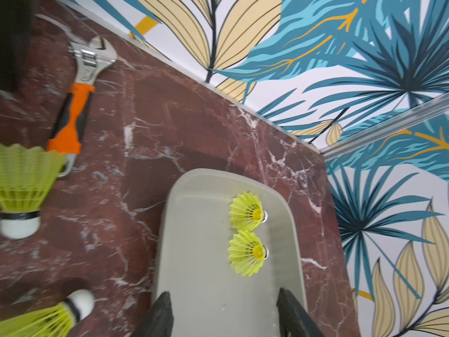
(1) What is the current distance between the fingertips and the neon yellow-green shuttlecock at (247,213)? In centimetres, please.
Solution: ~27.3 centimetres.
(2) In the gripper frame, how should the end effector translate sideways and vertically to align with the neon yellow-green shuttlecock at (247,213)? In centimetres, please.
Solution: 3.9 centimetres to the right, then 12.2 centimetres down.
